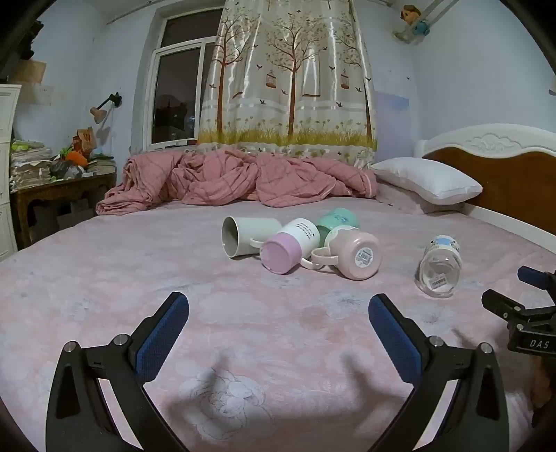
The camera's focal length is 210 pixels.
| farther target (the spot at pixel column 211, row 192, the spot at pixel column 271, row 344) | spot at pixel column 211, row 192 |
| measured depth of the spot at pixel column 170, row 200 (centimetres) | 105.6 |
| the spot at pixel column 156, row 268/the spot at pixel column 382, row 89 farther from lens | spot at pixel column 382, row 89 |
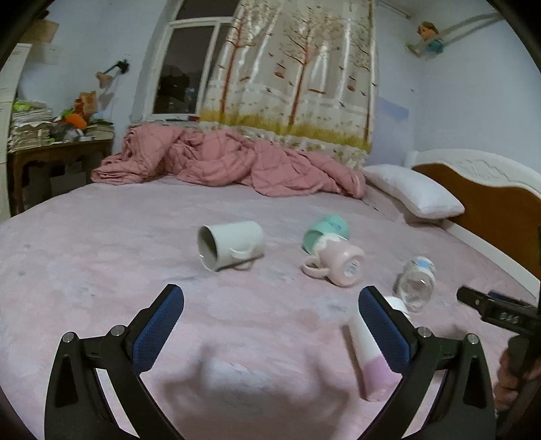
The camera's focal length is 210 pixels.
| farther target (the spot at pixel column 314, row 167, the spot at pixel column 165, row 296) | spot at pixel column 314, row 167 |
| measured depth of the spot at pixel column 256, row 115 (centimetres) | 116.5 |
| the spot at pixel column 145, row 228/the spot at pixel column 370, row 116 farther from lens | spot at pixel column 370, row 116 |
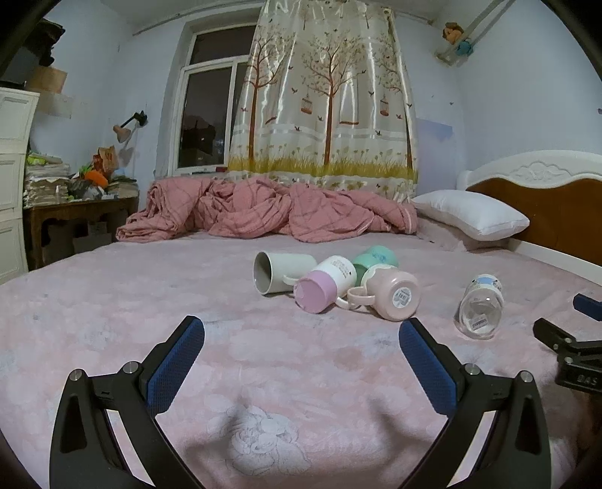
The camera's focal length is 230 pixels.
| farther target (the spot at pixel column 382, row 432, the spot at pixel column 274, row 182) | spot at pixel column 274, row 182 |
| measured depth of the spot at pixel column 137, row 89 (centimetres) | 115.5 |
| the spot at pixel column 436, row 415/the spot at pixel column 403, row 264 farther from lens | spot at pixel column 403, row 264 |
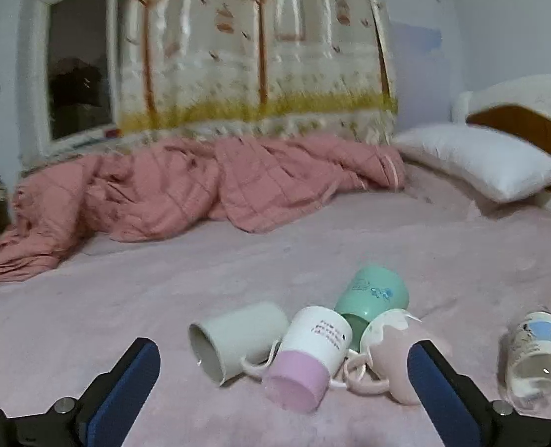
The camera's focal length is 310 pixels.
| farther target (the spot at pixel column 268, row 234, the spot at pixel column 427, row 246) | spot at pixel column 268, row 234 |
| measured depth of the spot at pixel column 436, row 252 (centimetres) | 60.2 |
| the spot at pixel column 251, row 383/the spot at pixel column 479, row 309 farther from lens | spot at pixel column 479, row 309 |
